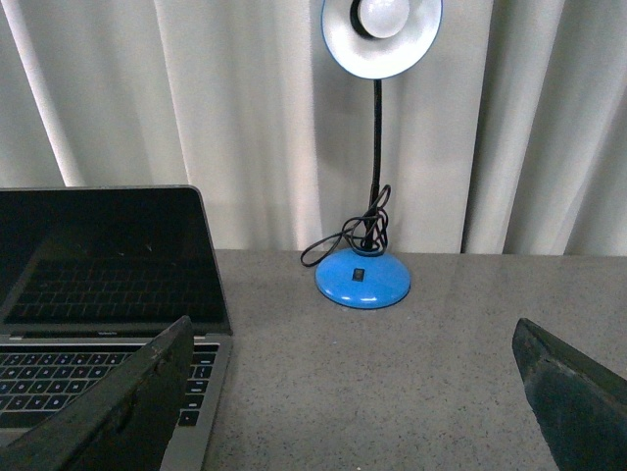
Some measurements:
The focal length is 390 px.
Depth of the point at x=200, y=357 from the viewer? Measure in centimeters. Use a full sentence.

From where the picture was taken, the point at x=200, y=357 is about 44.5 centimeters away.

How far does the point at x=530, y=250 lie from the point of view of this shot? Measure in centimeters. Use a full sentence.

In camera coordinates, the point at x=530, y=250 has a depth of 65.2 centimeters.

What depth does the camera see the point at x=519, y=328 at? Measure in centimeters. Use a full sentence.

The camera sees the point at x=519, y=328 at a depth of 9.8 centimeters.

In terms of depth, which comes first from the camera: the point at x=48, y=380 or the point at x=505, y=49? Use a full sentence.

The point at x=48, y=380 and the point at x=505, y=49 differ in depth, and the closer of them is the point at x=48, y=380.

